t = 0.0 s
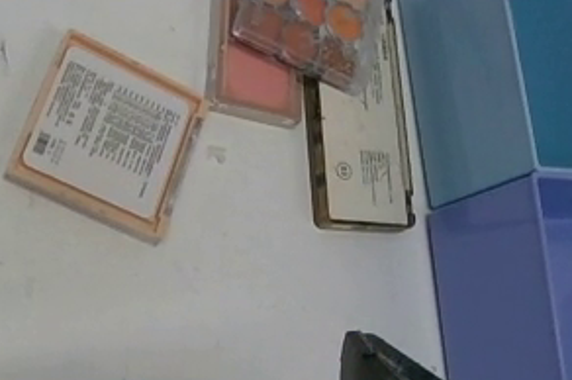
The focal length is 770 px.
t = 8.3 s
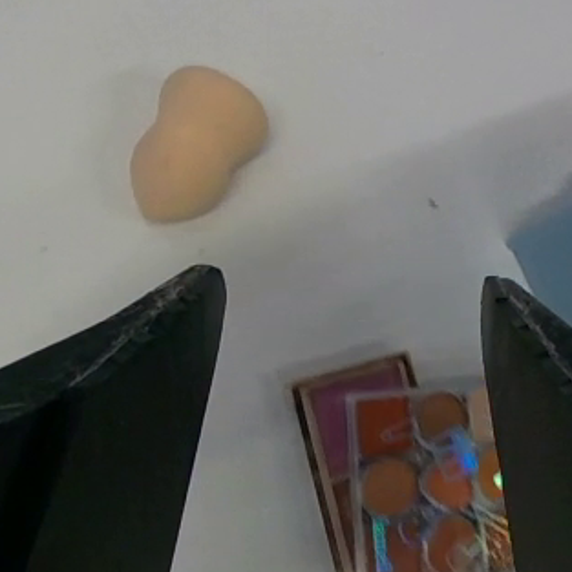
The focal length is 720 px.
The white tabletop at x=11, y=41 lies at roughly 26.1 cm from the camera.
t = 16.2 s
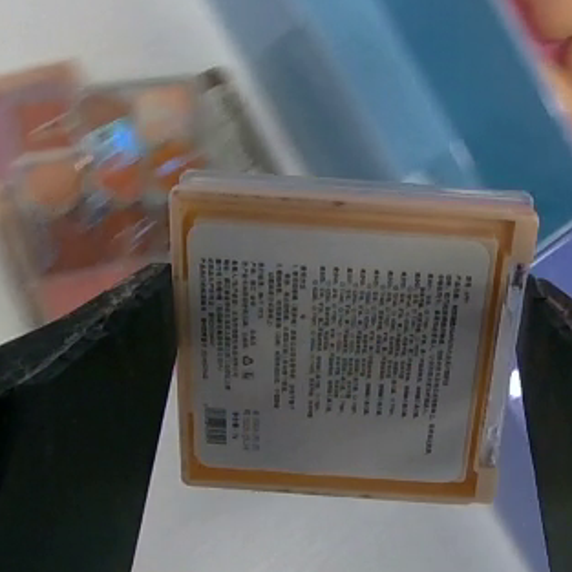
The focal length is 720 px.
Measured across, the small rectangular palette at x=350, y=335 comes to 6.6 cm.
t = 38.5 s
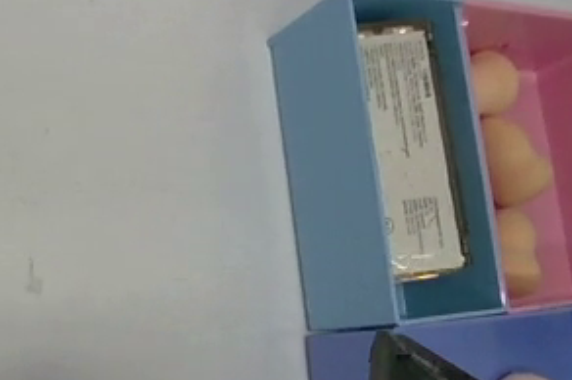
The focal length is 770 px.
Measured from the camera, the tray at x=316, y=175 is 39.8 cm away.
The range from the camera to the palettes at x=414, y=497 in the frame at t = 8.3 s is 24.0 cm.
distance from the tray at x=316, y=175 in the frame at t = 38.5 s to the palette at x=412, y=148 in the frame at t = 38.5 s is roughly 4.9 cm
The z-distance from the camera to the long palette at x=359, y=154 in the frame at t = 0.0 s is 37.0 cm.
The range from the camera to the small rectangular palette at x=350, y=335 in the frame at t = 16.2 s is 13.9 cm.
